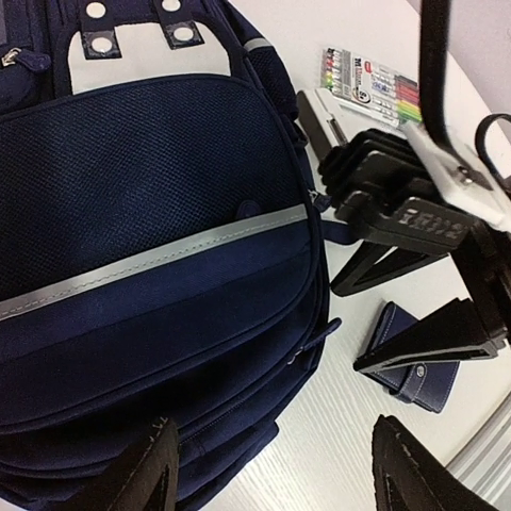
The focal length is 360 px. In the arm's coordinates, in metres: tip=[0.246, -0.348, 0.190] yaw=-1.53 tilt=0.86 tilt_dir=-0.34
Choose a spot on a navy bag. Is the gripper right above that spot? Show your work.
Navy bag: at (138, 281)
Going straight down, the gripper lands at: (214, 404)
Gap right in the picture ≈ -0.042 m
Gap up in the picture ≈ 0.058 m
Picture right, in the arm's axes = (cos(yaw), sin(yaw)) = (cos(-1.53), sin(-1.53)) = (0.041, -0.999)
Picture up, in the arm's axes = (-sin(yaw), cos(yaw)) = (0.999, 0.041)
Move = gap right × picture right + gap up × picture up = -0.042 × (0.041, -0.999) + 0.058 × (0.999, 0.041) = (0.056, 0.044) m
Target = tip + move = (0.246, -0.348) + (0.056, 0.044) = (0.302, -0.304) m
Distance to move = √(0.056² + 0.044²) = 0.071 m
Lined up (within 0.02 m)? 0.071 ≥ 0.02, so no
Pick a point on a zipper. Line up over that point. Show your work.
Zipper: at (37, 63)
Going straight down, the gripper lands at: (214, 404)
Gap right in the picture ≈ -0.127 m
Gap up in the picture ≈ 0.175 m
Picture right, in the arm's axes = (cos(yaw), sin(yaw)) = (cos(-1.53), sin(-1.53)) = (0.041, -0.999)
Picture up, in the arm's axes = (-sin(yaw), cos(yaw)) = (0.999, 0.041)
Move = gap right × picture right + gap up × picture up = -0.127 × (0.041, -0.999) + 0.175 × (0.999, 0.041) = (0.170, 0.134) m
Target = tip + move = (0.246, -0.348) + (0.170, 0.134) = (0.416, -0.214) m
Distance to move = √(0.170² + 0.134²) = 0.216 m
Lined up already (within 0.02 m)? 0.216 ≥ 0.02, so no
